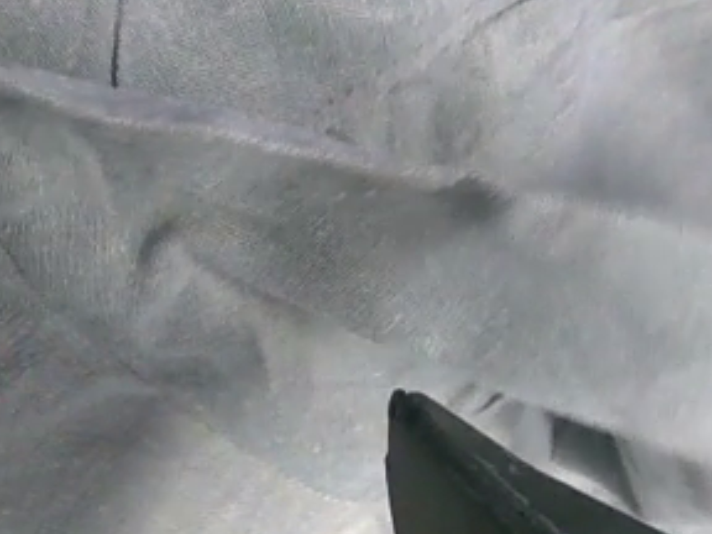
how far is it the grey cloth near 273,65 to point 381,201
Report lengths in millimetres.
29 millimetres

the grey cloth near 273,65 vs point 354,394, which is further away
point 354,394

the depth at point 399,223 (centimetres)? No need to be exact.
17 centimetres

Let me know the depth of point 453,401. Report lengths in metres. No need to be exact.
0.24 metres

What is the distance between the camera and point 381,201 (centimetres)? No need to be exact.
17 centimetres

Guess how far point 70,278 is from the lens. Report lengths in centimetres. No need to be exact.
15 centimetres

